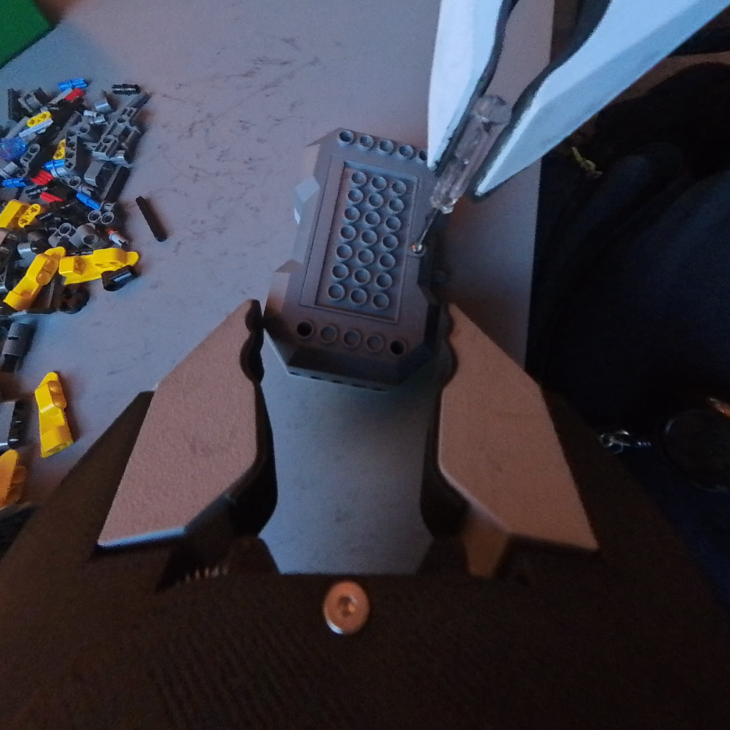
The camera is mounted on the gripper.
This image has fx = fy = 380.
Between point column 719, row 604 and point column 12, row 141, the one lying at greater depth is point column 12, row 141.
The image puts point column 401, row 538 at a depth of 15.1 centimeters.
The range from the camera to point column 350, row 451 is 16.0 centimeters.
